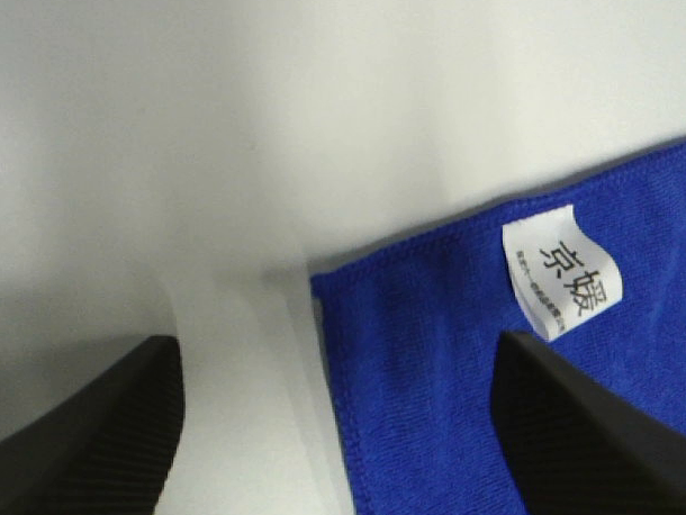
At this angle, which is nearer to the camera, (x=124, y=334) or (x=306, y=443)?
(x=124, y=334)

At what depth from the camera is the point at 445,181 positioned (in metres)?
0.15

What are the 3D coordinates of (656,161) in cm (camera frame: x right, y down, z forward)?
(9.5, -2.9, 16.9)

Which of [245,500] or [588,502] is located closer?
[588,502]

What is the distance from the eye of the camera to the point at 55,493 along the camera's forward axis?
0.227 ft

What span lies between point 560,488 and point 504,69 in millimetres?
103

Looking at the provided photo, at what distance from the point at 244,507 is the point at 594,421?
0.298 feet

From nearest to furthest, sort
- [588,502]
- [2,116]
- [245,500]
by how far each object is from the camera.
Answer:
[588,502], [2,116], [245,500]

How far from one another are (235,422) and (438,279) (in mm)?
62

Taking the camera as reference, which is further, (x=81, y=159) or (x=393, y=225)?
(x=393, y=225)

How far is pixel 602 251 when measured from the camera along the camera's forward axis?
15.2cm

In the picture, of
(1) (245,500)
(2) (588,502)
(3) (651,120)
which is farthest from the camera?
(3) (651,120)

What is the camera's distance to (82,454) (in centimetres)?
7.7

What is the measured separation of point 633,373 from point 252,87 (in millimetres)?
149

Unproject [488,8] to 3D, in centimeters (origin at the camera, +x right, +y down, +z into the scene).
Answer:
(3.8, -6.5, 14.2)

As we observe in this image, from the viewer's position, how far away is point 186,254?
124 millimetres

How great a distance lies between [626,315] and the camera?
0.18 m

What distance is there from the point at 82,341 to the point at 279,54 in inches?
2.99

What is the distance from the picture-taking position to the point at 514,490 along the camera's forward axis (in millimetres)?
171

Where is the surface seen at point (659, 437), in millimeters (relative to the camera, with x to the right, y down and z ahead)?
(44, 25, 80)

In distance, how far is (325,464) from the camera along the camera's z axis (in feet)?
0.48

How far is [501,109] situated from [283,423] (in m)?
0.10

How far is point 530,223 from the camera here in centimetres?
15.3
